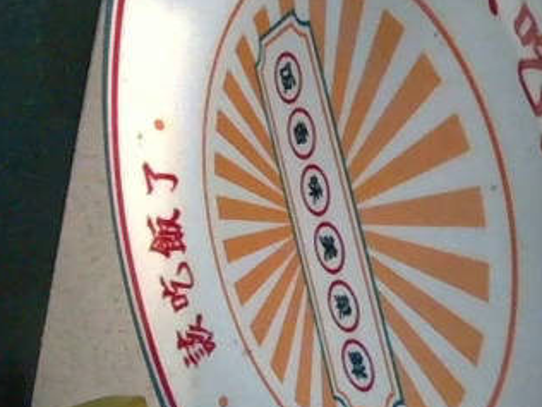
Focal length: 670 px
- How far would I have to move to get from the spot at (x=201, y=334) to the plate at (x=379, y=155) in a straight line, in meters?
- approx 0.10 m
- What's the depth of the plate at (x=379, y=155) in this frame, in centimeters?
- Depth: 14 cm.
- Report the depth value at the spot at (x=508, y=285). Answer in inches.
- Depth: 5 in.
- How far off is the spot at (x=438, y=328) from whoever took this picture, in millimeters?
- 139 mm or so.
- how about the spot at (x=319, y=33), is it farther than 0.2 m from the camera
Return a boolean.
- False
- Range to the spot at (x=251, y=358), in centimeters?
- Maybe 21 cm.
